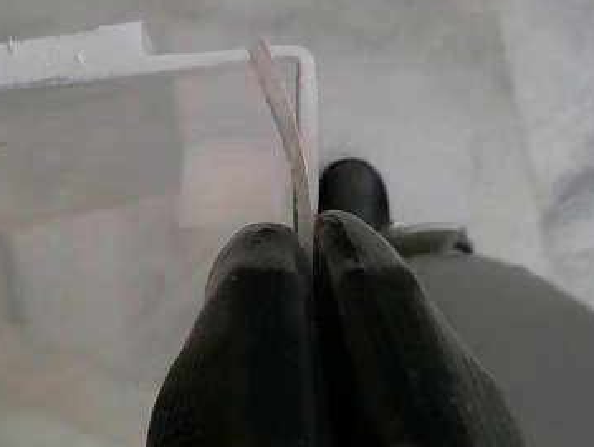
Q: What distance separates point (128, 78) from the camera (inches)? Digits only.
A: 5.2
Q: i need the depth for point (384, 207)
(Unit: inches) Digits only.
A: 25.1
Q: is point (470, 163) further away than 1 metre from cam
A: No
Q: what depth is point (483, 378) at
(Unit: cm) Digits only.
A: 6.7
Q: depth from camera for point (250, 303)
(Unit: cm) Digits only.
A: 7.0
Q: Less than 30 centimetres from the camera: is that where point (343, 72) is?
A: No
